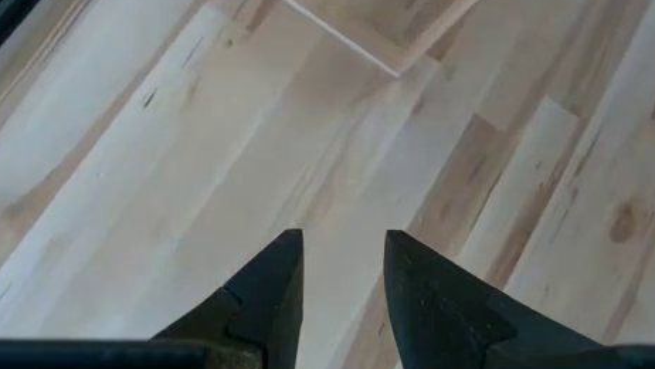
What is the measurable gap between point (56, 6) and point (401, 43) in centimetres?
26.4

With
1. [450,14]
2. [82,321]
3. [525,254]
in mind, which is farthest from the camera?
[525,254]

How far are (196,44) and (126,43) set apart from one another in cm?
5.1

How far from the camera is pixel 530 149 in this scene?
378mm

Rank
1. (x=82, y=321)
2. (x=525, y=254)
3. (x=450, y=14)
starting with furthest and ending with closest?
1. (x=525, y=254)
2. (x=82, y=321)
3. (x=450, y=14)

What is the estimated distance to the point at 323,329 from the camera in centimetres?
33.3

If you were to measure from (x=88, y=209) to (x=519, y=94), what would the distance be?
0.34 metres

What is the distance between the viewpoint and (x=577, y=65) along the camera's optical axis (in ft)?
1.29

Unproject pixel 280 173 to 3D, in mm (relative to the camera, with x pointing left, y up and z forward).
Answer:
(36, 8, 340)

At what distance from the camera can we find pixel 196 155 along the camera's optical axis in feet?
1.08

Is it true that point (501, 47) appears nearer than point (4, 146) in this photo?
No

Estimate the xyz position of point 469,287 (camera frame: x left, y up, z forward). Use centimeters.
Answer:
(-2.3, -1.7, 7.7)

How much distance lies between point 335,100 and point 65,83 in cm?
19.8

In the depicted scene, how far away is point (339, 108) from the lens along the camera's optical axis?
35.4 cm

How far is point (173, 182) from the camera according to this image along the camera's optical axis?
0.33 meters

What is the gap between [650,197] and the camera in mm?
391

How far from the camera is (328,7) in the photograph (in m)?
0.36

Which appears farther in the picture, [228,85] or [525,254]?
[525,254]

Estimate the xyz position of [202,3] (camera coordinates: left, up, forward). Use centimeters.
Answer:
(9.7, 13.9, 34.4)

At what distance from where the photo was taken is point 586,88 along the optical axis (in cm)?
39.4

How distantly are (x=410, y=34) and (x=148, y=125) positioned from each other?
8.54 inches

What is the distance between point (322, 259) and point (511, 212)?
0.15m

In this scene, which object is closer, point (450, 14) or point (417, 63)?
point (450, 14)
